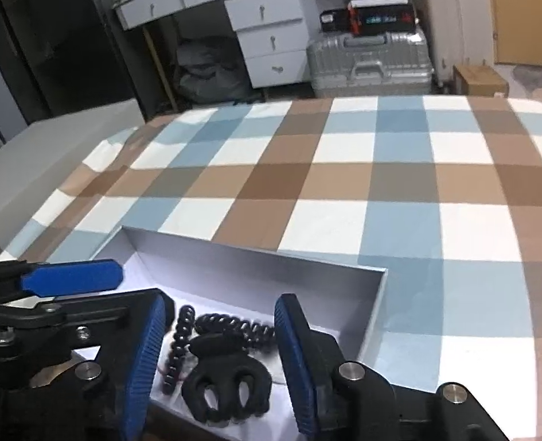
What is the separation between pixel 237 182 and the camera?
14.65 inches

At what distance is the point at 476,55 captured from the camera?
1.191 metres

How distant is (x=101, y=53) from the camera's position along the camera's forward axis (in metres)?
1.683

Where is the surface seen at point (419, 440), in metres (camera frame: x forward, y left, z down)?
(0.067, -0.037, 0.052)

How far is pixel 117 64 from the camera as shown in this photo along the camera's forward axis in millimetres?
1711

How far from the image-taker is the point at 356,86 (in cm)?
125.9

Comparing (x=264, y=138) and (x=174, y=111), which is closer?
(x=264, y=138)

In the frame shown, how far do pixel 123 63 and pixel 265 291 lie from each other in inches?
76.37

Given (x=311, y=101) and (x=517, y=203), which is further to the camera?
(x=311, y=101)

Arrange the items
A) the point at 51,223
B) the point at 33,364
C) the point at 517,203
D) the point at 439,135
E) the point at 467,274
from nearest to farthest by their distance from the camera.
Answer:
the point at 33,364, the point at 467,274, the point at 517,203, the point at 439,135, the point at 51,223

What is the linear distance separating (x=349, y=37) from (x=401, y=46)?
0.645 feet

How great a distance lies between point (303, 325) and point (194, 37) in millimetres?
2219

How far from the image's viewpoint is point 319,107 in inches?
18.82

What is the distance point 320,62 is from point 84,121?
962mm

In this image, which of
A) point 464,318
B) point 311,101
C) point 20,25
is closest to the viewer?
point 464,318

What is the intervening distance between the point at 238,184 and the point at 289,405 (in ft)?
0.794

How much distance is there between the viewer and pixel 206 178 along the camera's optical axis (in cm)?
39.5

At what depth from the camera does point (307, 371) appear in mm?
81

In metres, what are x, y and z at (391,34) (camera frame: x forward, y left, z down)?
(1.111, -0.460, -0.662)

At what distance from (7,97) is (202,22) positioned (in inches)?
70.24

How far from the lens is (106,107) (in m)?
0.614

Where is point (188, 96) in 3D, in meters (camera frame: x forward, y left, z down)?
(1.875, 0.454, -0.700)

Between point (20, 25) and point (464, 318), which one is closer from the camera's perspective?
point (464, 318)
